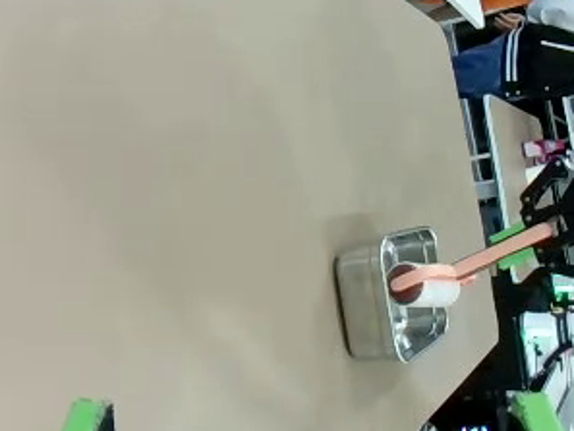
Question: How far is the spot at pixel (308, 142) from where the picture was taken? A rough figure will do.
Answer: 67 cm

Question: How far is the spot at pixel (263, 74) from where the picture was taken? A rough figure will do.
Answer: 61 cm

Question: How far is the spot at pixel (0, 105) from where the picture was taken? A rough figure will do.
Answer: 35 cm

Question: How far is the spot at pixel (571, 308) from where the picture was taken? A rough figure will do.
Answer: 215 cm

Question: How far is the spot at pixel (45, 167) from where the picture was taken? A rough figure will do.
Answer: 38 cm

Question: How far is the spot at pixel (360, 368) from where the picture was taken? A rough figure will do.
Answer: 69 cm

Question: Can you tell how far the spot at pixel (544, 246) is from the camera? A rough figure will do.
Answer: 67 cm

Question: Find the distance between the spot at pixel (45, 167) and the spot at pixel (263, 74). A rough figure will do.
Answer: 28 cm

